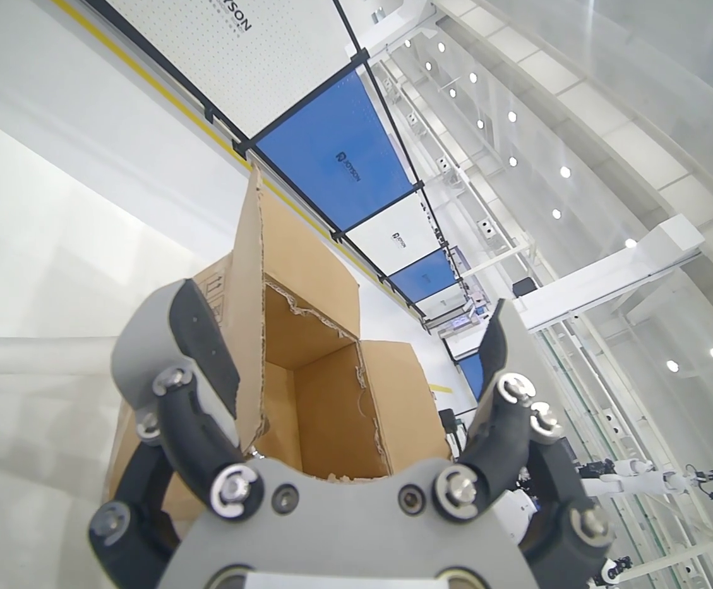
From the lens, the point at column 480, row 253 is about 7.763 metres away.
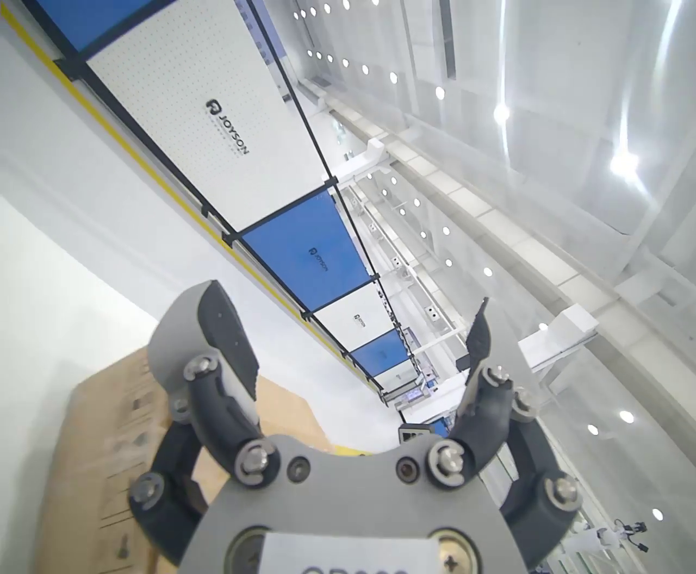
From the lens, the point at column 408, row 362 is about 5.299 metres away.
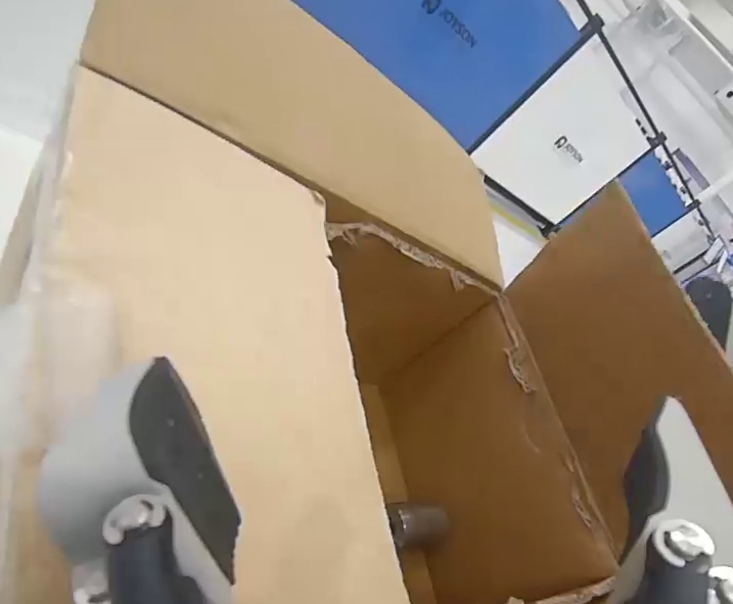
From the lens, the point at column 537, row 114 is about 3.028 metres away.
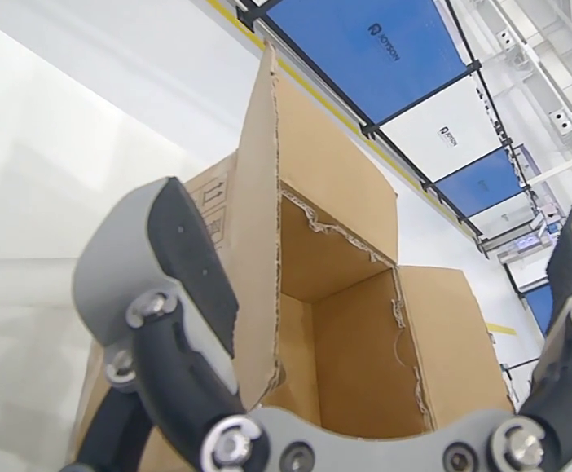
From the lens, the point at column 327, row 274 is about 0.548 metres away.
